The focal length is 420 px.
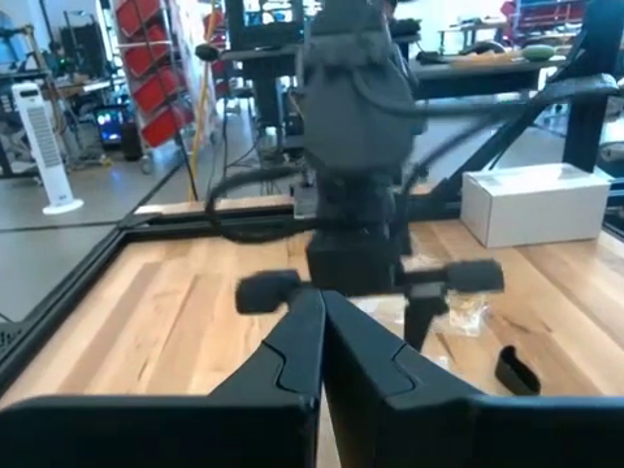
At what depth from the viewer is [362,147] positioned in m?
0.233

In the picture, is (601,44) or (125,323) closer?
(125,323)

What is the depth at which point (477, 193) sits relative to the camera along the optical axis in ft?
1.974

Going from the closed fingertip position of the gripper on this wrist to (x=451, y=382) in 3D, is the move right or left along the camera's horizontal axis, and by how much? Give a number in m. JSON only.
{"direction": "right", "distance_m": 0.017}

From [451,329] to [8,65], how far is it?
177.87 inches

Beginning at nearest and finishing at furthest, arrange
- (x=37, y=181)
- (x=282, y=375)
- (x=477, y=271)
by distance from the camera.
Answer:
(x=282, y=375) < (x=477, y=271) < (x=37, y=181)

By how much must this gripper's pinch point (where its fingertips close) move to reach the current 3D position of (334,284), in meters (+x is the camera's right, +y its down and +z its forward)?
(0.011, 0.012, 0.162)

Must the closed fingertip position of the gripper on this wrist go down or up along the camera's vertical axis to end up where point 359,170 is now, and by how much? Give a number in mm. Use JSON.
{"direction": "up", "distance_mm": 55}

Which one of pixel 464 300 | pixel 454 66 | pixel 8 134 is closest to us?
pixel 464 300

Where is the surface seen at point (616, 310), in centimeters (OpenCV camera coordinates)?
(31.5, 7.9, 45.1)

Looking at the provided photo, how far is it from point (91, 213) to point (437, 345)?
3198 mm

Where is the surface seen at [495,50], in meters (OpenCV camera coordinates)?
(0.440, -0.442, 1.036)

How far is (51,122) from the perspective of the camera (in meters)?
3.048

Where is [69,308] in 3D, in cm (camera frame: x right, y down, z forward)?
(-30.7, 9.5, 51.2)

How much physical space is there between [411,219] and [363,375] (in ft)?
2.104

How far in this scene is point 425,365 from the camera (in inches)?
2.67

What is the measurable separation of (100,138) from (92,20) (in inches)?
43.76

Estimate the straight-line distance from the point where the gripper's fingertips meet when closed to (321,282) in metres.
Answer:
0.164

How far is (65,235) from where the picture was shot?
2.690 metres

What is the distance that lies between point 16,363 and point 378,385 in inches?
19.05

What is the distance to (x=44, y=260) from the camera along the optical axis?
2.351 metres

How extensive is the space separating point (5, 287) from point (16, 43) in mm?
2651

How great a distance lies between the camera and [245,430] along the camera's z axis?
0.034m

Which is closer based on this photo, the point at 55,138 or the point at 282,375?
the point at 282,375

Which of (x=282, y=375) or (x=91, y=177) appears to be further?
(x=91, y=177)

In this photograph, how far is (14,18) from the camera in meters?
3.637

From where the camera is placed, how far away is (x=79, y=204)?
10.756 feet
